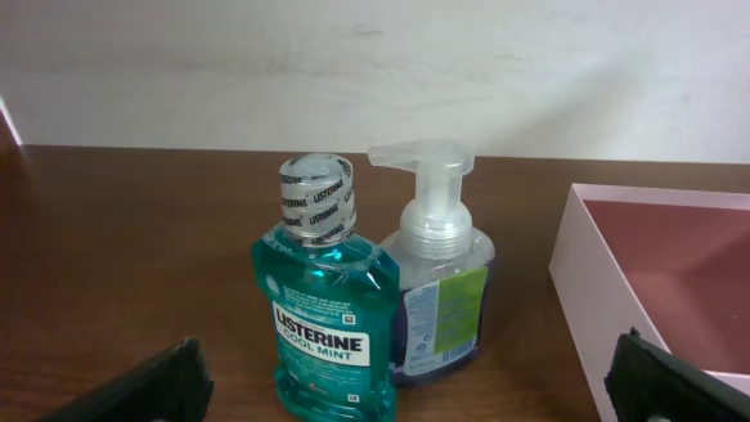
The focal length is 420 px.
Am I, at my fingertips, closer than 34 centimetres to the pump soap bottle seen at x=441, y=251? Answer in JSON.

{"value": true}

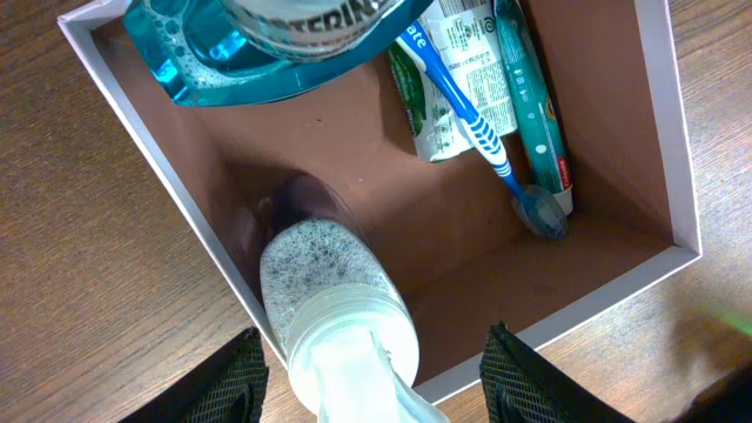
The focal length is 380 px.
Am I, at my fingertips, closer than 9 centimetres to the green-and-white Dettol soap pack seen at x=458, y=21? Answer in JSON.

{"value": false}

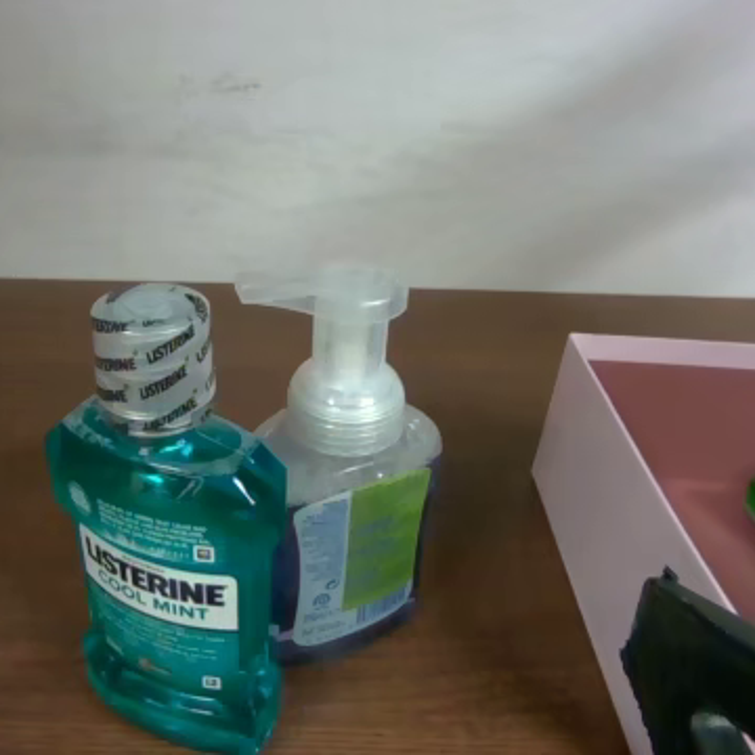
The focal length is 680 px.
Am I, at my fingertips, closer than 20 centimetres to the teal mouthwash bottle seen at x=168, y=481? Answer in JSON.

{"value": true}

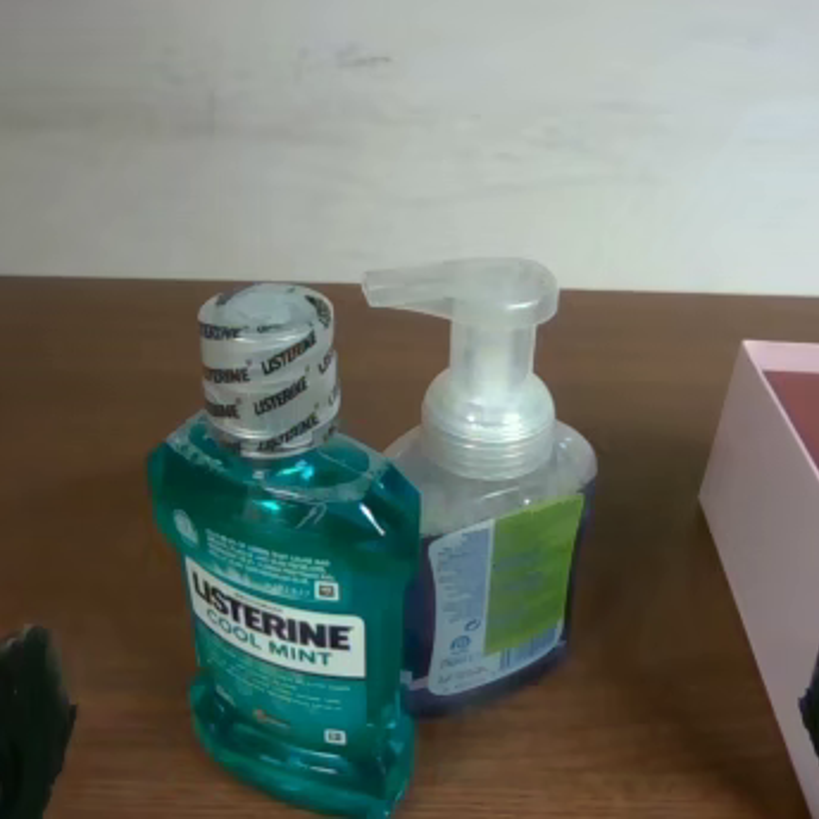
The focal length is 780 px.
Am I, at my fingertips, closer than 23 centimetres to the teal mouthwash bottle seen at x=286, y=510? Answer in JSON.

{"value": true}

